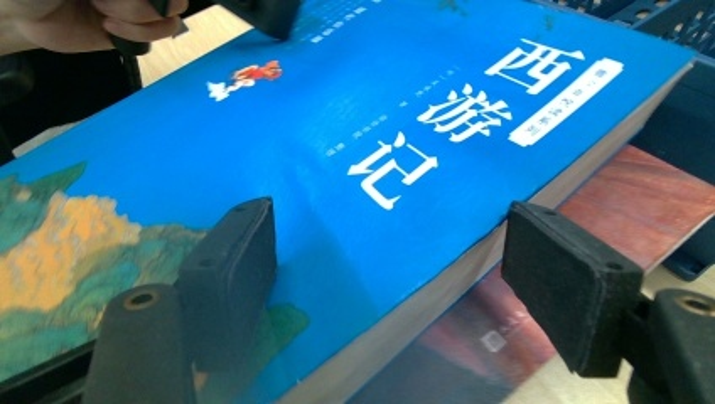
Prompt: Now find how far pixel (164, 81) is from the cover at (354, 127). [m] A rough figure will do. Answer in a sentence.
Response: Going straight from the cover at (354, 127) to pixel (164, 81) covers 0.11 m.

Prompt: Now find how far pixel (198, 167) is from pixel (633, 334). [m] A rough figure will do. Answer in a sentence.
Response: Going straight from pixel (633, 334) to pixel (198, 167) covers 0.13 m.

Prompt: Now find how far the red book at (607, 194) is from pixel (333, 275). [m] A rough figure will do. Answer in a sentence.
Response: Going straight from pixel (333, 275) to the red book at (607, 194) covers 0.11 m.

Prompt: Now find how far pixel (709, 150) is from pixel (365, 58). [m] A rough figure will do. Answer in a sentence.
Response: Going straight from pixel (365, 58) to pixel (709, 150) covers 0.14 m.

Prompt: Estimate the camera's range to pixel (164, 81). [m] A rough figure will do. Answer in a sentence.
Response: The camera is separated from pixel (164, 81) by 0.18 m.

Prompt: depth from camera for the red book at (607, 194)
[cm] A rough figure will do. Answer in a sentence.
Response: The red book at (607, 194) sits 13 cm from the camera.

